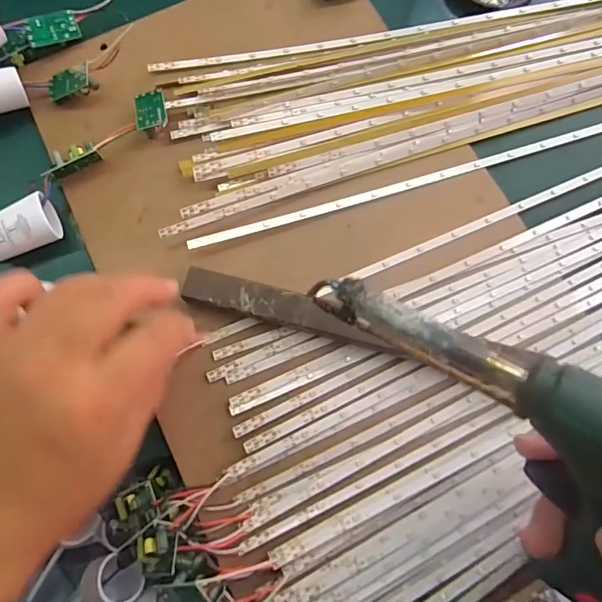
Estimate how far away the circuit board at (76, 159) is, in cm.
30.5
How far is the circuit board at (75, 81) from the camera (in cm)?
32.1
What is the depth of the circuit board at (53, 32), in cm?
33.2
